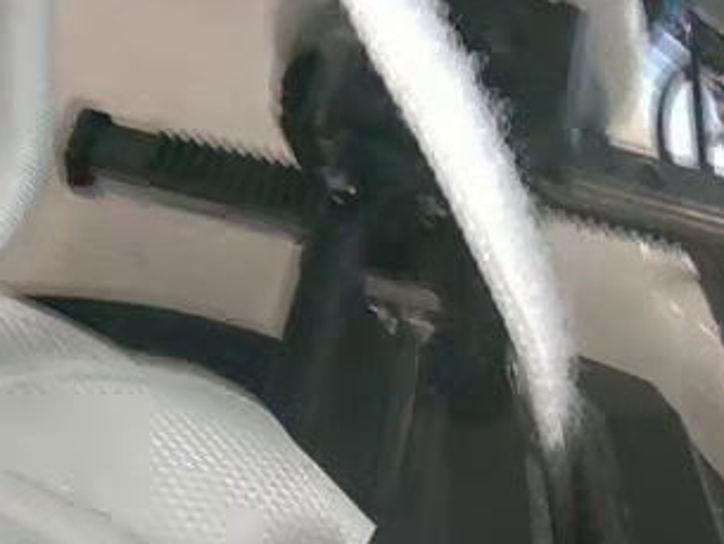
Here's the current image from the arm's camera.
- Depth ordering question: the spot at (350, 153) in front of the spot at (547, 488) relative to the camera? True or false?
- False.
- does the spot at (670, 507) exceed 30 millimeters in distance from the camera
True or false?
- True.
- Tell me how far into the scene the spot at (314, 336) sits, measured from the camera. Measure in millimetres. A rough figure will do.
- ~120 millimeters.
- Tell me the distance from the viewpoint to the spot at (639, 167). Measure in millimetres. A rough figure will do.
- ~124 millimeters.
